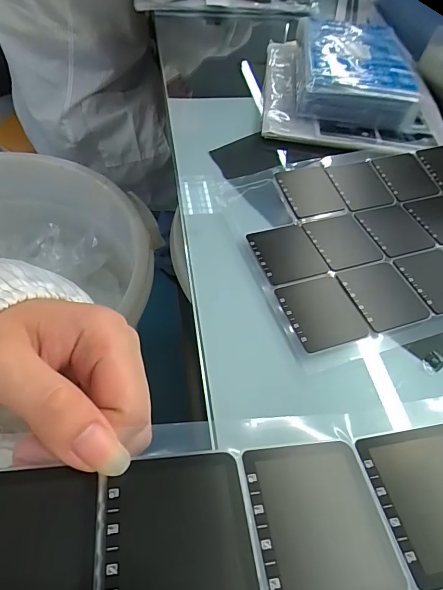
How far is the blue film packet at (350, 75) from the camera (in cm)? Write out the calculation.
Endpoints: (295, 74), (416, 75)
Actual size ≈ 14.3 cm
Size in the image = √((416 - 295)² + (75 - 74)²) = 121 px
Focal length ≈ 380 px
Depth = focal length × actual size / size in the image = 380 × 14.3 / 121 = 44.9 cm
